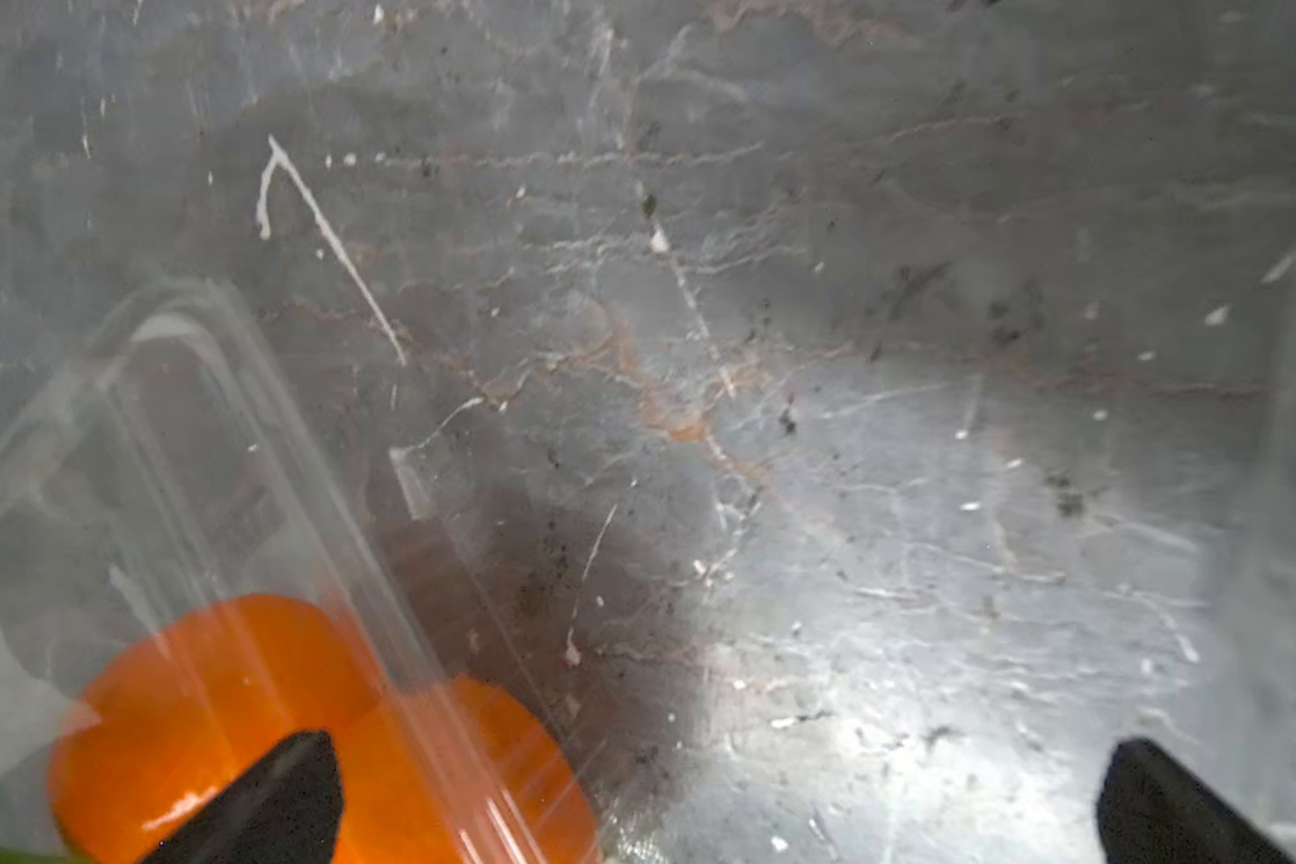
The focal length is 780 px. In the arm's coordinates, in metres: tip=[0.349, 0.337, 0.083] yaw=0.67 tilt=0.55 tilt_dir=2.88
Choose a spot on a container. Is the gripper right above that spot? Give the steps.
Container: at (155, 498)
Spot straight below the gripper: (848, 586)
Error right in the image ≈ -0.202 m
Error up in the image ≈ 0.001 m
Image right, in the arm's axes = (cos(yaw), sin(yaw)) = (cos(0.67), sin(0.67)) = (0.784, 0.621)
Image up, in the arm's axes = (-sin(yaw), cos(yaw)) = (-0.621, 0.784)
Move = error right × image right + error up × image up = -0.202 × (0.784, 0.621) + 0.001 × (-0.621, 0.784) = (-0.159, -0.125) m
Goal = tip + move = (0.349, 0.337) + (-0.159, -0.125) = (0.190, 0.212) m
Distance to move = √((-0.159)² + (-0.125)²) = 0.202 m
Lined up (within 0.02 m)? 0.202 ≥ 0.02, so no
